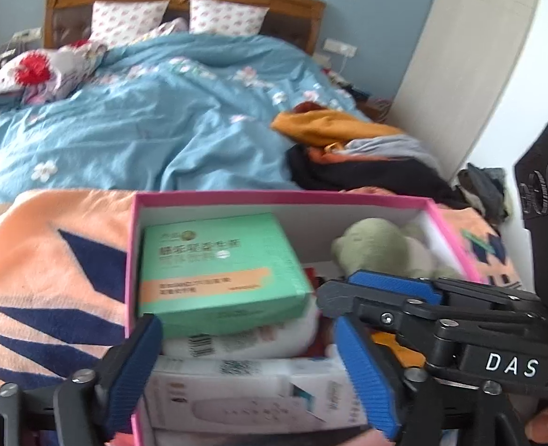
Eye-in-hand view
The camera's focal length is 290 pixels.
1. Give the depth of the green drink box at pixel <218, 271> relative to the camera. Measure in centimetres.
18.0
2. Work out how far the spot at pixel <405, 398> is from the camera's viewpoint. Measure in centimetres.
6.4
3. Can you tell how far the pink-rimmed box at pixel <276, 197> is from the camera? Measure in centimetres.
23.0
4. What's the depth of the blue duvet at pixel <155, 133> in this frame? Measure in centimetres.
57.9
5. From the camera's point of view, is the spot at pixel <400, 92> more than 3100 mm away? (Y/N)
N
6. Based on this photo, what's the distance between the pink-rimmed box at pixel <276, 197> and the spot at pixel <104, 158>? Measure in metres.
0.383
